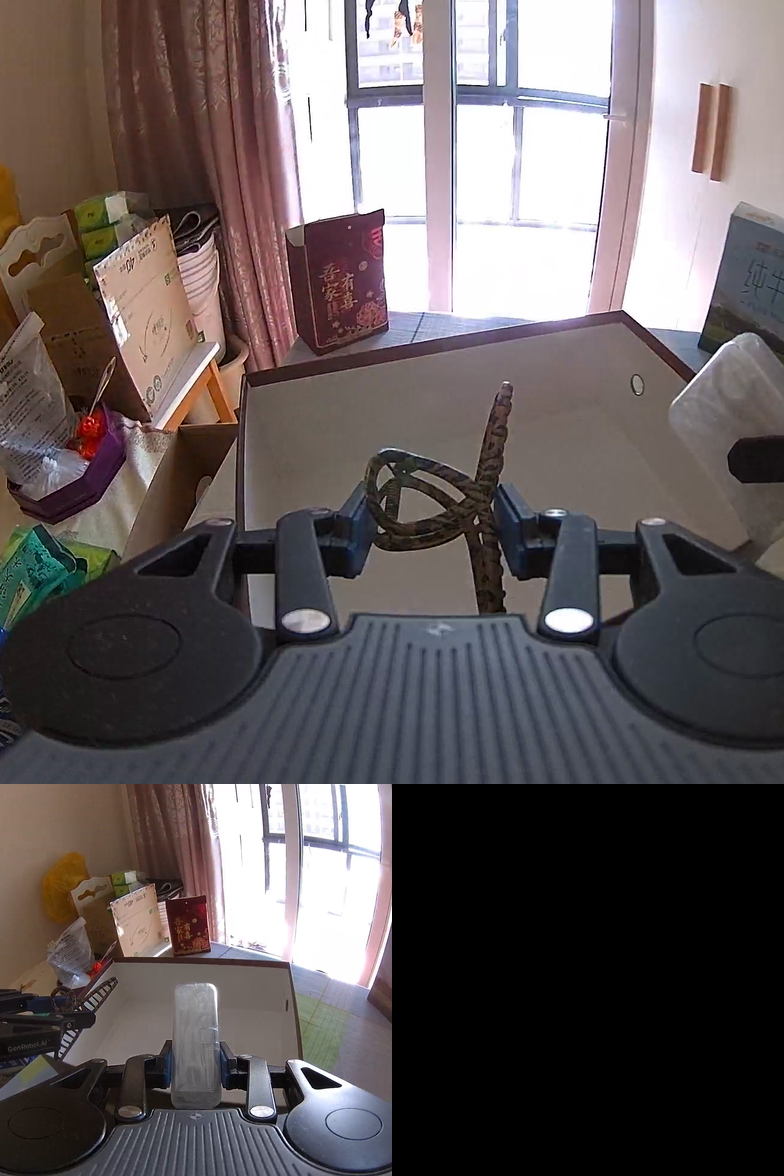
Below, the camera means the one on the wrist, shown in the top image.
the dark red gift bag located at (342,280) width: 11.4 centimeters
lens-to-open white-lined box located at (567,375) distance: 42.4 centimeters
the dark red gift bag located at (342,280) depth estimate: 50.2 centimeters
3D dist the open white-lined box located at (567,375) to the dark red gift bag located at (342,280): 27.3 centimeters
